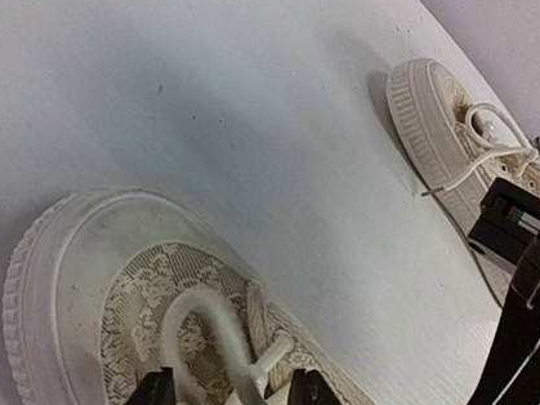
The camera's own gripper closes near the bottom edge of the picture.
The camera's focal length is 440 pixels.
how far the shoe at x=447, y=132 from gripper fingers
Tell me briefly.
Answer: The shoe at x=447, y=132 sits 28.0 cm from the gripper's fingertips.
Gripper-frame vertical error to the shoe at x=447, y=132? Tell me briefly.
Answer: The gripper should go 2.4 cm down.
